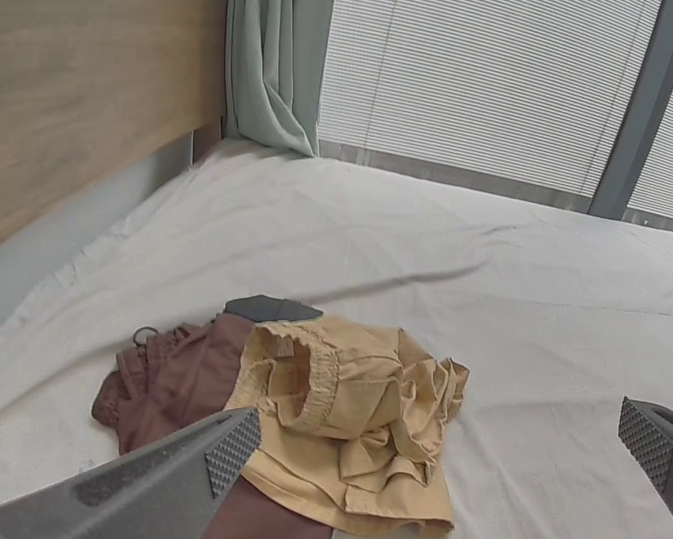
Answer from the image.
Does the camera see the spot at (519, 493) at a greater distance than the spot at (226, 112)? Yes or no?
No.
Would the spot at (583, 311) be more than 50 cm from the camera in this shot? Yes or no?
Yes.
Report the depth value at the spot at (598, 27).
Close to 106.3 cm.
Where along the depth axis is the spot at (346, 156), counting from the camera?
142.1 cm from the camera.
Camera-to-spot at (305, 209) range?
Close to 99.0 cm.
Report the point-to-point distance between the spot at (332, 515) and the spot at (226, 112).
It's about 124.0 cm.
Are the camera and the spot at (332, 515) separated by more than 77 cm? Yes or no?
No.
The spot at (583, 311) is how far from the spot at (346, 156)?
It comes to 99.4 cm.
